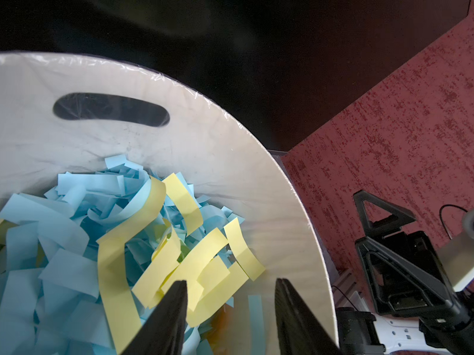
For the jaws to reach the bin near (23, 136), they need to travel 14.7 cm left, 4.8 cm up and 7.5 cm forward.
Centering the tool tip on the sticky note near (254, 269) calls for a sideways translation of 2.5 cm right.
In the pointing direction, the distance still to close between the jaws and the sticky note near (254, 269) is 8.9 cm.
